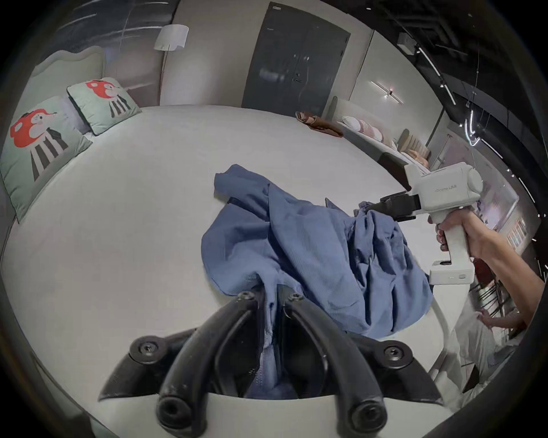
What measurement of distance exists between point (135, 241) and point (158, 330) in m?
0.119

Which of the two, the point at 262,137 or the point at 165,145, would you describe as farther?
the point at 262,137

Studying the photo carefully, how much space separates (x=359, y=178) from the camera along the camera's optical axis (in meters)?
0.491

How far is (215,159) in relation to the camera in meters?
0.341

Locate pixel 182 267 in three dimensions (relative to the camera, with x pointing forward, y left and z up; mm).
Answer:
(159, 104, -55)

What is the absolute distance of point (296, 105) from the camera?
2380 mm

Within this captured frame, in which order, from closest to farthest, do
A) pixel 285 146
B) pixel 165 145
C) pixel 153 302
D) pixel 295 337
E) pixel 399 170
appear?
pixel 295 337 < pixel 153 302 < pixel 165 145 < pixel 285 146 < pixel 399 170

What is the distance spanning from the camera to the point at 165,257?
16.1cm

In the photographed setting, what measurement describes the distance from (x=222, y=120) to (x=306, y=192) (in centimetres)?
56.9

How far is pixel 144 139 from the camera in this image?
36.4 centimetres

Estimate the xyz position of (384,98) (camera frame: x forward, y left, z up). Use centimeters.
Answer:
(229.6, -235.3, 257.2)

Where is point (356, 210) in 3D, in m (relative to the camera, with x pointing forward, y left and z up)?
(0.332, -0.183, 0.019)

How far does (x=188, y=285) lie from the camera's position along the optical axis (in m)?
0.147

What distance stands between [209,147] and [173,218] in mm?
261

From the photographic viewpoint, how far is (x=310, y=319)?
0.067 m

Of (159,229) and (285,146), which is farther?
(285,146)

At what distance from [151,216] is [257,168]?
240mm

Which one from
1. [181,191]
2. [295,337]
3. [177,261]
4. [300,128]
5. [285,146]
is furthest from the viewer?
[300,128]

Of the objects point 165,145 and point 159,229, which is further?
point 165,145

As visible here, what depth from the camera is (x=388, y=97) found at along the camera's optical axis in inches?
89.29

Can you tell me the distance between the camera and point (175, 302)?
130mm

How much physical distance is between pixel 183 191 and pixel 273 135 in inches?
18.14

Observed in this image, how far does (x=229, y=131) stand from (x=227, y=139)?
9.4 centimetres
